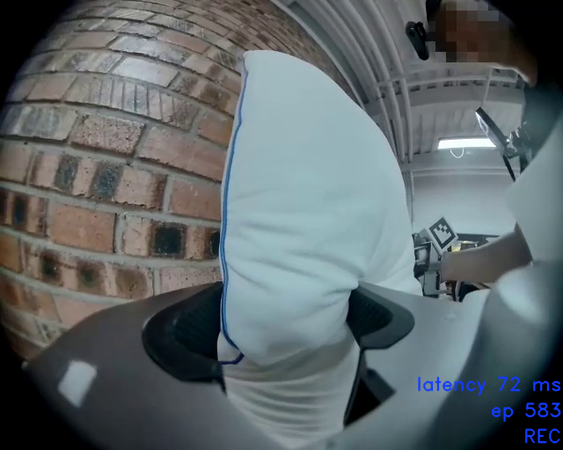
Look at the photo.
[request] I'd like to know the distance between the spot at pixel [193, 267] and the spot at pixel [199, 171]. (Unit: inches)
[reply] 5.4
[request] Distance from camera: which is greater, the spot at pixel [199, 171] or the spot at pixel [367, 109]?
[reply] spot at pixel [367, 109]
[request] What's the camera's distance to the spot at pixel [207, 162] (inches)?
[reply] 6.7
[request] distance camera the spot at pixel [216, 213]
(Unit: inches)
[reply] 7.3
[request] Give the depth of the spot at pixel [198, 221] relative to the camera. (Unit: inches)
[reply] 6.6
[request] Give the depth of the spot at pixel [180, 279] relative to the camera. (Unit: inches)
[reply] 5.9
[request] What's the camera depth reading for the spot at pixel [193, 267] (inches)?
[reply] 6.4
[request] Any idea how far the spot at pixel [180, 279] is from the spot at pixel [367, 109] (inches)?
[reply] 95.5
